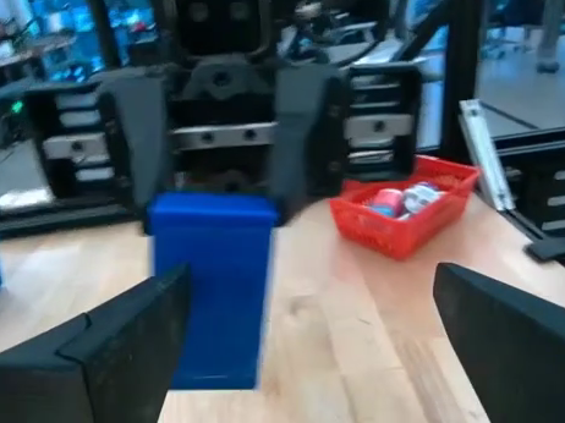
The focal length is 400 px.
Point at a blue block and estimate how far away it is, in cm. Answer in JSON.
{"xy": [210, 228], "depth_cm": 10.8}
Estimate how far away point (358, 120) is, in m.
0.18
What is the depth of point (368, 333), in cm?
32.8
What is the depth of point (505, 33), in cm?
422.3
